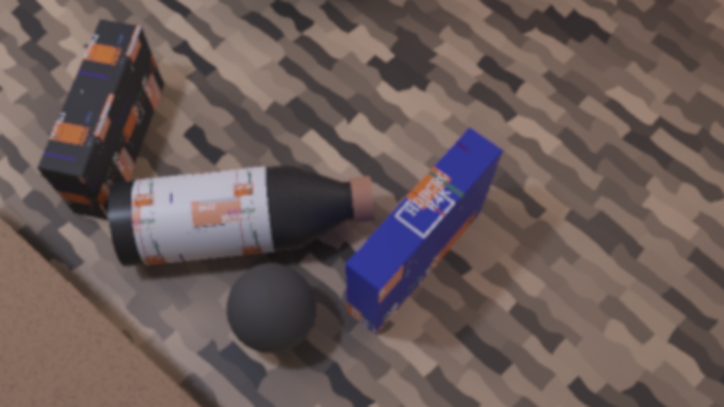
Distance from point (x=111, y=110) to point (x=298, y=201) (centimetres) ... 14
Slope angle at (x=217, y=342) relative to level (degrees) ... 0
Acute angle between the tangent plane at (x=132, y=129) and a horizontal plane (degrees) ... 90
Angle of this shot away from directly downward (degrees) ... 25
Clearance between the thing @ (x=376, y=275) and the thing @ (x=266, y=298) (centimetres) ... 2
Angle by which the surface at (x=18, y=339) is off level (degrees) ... 0
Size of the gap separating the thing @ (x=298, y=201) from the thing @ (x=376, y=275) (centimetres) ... 2
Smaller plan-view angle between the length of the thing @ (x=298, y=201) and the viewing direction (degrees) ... 82
